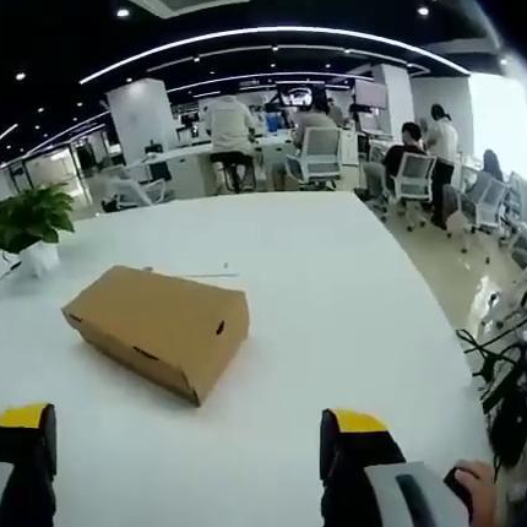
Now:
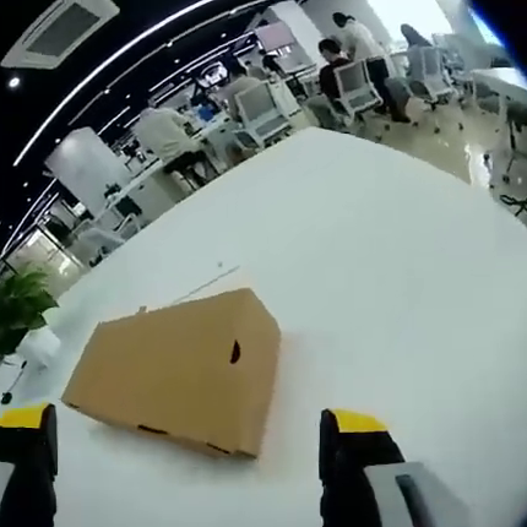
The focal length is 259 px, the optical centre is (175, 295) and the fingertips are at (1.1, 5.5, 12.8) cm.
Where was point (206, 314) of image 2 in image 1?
[205, 296]
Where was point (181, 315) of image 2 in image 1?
[186, 289]
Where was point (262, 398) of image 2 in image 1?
[223, 368]
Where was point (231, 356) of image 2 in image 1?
[217, 329]
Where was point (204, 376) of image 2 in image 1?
[191, 334]
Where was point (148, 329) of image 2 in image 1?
[156, 287]
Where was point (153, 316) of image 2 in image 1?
[162, 280]
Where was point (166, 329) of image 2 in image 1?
[170, 292]
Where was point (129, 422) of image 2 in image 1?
[125, 342]
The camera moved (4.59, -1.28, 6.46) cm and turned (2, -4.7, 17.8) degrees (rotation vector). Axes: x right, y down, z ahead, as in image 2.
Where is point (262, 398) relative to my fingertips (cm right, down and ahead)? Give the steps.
In image 1: (223, 368)
Lens distortion: too large to triangulate
Depth by eye ≈ 24.9 cm
Right of the camera ≈ 9.3 cm
Down from the camera ≈ 11.0 cm
From the fingertips = (right, down, depth) - fingertips = (9.3, 11.0, 24.9) - (1.1, 5.5, 12.8) = (8.2, 5.5, 12.1) cm
Between the fingers? no
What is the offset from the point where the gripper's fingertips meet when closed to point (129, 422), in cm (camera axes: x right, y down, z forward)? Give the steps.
In image 1: (125, 342)
Lens distortion: too large to triangulate
Depth by eye ≈ 23.8 cm
Right of the camera ≈ -4.7 cm
Down from the camera ≈ 12.9 cm
From the fingertips = (right, down, depth) - fingertips = (-4.7, 12.9, 23.8) - (1.1, 5.5, 12.8) = (-5.8, 7.4, 11.0) cm
Between the fingers? no
